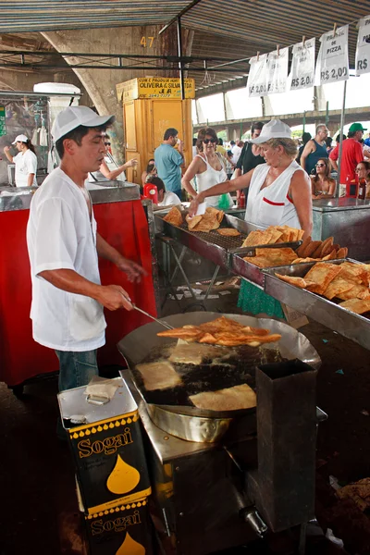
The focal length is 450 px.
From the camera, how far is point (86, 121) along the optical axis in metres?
2.50

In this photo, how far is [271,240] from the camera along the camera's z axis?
135 inches

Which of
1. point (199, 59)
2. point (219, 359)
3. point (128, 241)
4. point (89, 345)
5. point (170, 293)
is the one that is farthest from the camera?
point (199, 59)

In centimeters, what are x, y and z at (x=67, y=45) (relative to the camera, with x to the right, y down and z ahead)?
(-305, -600, 1172)

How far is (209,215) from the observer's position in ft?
15.0

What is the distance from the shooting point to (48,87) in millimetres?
9539

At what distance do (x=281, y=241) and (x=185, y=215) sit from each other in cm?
182

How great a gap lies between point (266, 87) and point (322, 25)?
156 cm

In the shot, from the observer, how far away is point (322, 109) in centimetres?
1903

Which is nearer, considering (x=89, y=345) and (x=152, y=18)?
(x=89, y=345)

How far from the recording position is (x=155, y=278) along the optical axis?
463 centimetres

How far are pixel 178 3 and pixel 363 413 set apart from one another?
7261 mm

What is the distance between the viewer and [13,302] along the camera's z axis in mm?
3875

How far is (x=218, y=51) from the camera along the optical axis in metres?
15.1

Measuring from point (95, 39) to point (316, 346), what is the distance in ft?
34.6

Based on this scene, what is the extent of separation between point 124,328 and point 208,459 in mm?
2701

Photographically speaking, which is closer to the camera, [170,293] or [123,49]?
[170,293]

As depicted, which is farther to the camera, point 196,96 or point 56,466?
point 196,96

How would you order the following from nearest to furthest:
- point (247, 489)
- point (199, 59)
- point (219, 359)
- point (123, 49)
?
point (247, 489), point (219, 359), point (199, 59), point (123, 49)

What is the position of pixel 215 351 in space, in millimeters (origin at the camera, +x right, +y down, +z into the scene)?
(154, 382, 2322)

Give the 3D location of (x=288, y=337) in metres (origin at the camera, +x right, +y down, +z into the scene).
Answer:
(0.54, 0.31, 2.38)

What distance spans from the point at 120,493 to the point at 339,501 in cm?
156

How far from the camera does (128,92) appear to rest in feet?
39.5
